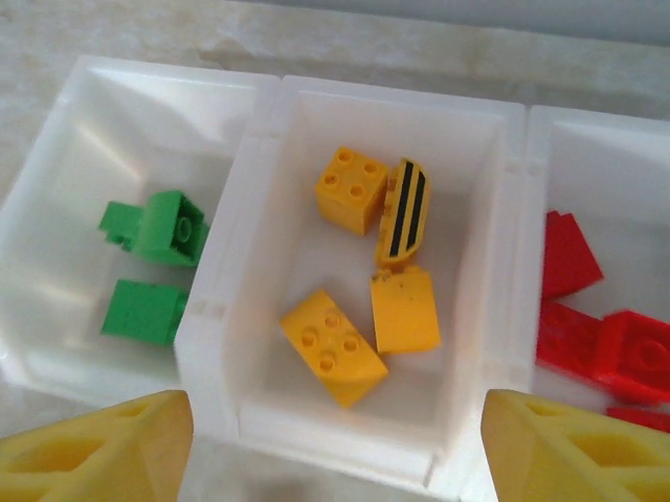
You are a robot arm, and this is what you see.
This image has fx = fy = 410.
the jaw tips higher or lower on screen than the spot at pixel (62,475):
higher
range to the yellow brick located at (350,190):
225 mm
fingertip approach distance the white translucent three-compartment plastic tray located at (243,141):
136 mm
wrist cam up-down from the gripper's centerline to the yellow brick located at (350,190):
up: 6 mm
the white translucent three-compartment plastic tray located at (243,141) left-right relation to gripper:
left
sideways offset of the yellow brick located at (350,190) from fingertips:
right: 8 mm
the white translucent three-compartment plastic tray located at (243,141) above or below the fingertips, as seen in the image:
above
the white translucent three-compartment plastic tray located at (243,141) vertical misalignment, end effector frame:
up: 35 mm
